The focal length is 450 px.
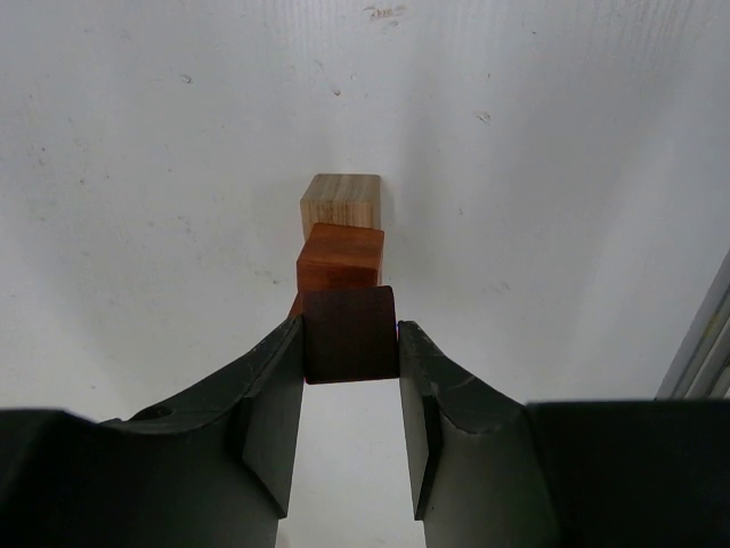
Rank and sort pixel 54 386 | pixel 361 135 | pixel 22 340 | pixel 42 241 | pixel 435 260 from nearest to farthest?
pixel 361 135
pixel 435 260
pixel 42 241
pixel 22 340
pixel 54 386

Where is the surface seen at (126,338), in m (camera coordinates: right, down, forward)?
(-0.152, 0.036, 0.279)

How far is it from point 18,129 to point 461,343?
9.59 inches

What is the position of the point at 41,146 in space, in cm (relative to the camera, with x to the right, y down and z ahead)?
(-15.6, -6.4, 21.0)

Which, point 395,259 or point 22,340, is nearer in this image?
point 395,259

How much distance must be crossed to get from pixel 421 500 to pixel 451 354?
0.169 metres

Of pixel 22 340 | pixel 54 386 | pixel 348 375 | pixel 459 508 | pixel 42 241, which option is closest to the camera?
pixel 459 508

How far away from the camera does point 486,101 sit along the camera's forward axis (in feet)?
0.578

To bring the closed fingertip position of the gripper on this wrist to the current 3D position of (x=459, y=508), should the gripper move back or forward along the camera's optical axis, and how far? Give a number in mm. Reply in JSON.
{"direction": "back", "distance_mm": 87}

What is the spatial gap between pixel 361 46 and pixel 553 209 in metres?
0.107

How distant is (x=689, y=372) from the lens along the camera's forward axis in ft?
0.802

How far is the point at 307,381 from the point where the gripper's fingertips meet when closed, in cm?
2.2

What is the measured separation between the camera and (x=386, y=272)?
0.748ft

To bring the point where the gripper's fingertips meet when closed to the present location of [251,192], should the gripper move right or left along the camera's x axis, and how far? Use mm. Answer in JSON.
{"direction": "left", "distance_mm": 49}

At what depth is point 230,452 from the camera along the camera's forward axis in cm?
7.2

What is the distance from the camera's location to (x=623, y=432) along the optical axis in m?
0.032

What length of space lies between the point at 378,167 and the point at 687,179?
130 millimetres

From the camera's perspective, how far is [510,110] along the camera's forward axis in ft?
0.581

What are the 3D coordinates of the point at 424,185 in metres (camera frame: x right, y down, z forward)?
(0.025, -0.042, 0.199)

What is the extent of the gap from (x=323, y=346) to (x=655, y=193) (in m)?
0.156

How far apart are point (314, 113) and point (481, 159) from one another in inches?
2.89

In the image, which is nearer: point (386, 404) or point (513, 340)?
point (513, 340)

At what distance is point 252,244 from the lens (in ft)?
0.748

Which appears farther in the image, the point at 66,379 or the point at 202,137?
the point at 66,379

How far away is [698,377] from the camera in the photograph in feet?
0.807

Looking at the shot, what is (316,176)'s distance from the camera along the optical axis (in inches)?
7.91

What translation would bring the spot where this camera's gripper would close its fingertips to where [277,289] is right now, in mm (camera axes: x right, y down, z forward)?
(-43, -11, 93)
